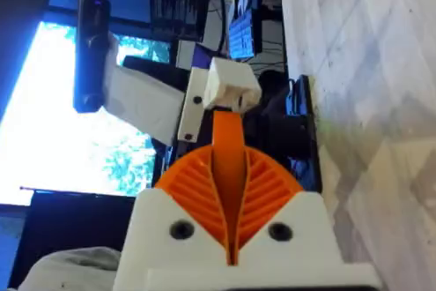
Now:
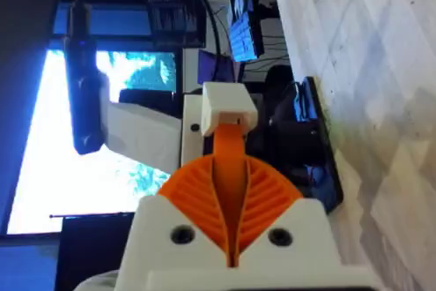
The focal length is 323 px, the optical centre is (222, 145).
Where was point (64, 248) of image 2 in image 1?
[31, 222]
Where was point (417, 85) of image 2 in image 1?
[405, 88]
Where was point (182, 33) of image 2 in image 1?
[182, 24]
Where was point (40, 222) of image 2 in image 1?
[9, 193]
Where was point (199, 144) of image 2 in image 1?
[199, 115]
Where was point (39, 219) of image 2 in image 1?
[8, 189]
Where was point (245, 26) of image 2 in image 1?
[246, 23]
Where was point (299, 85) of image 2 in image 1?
[294, 82]
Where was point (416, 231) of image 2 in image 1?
[386, 222]
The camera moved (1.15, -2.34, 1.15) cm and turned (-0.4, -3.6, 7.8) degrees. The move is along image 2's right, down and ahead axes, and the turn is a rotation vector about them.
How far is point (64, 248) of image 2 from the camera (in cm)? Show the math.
Match in image 1: (31, 222)
Lens distortion: small
Without the rotation = (31, 222) rotated by (0.4, 3.6, -7.8) degrees = (69, 240)
Disparity in y = 240 - 248 = -8 px, too small to triangulate
Depth ≈ 93.2 cm
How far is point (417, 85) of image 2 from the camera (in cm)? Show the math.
Match in image 1: (405, 88)
Lens distortion: small
Without the rotation = (405, 88) rotated by (0.4, 3.6, -7.8) degrees = (423, 57)
Disparity in y = 57 - 85 = -28 px
Pixels from centre = 57 - 145 = -88 px
Depth = (focal length * move down - pixels from centre * move ahead) / disparity = (323 * (-2.34) - (-88) * 1.15) / (-28) = (-755.82 - (-101.2)) / (-28) = -654.62 / (-28) = 23.4 cm
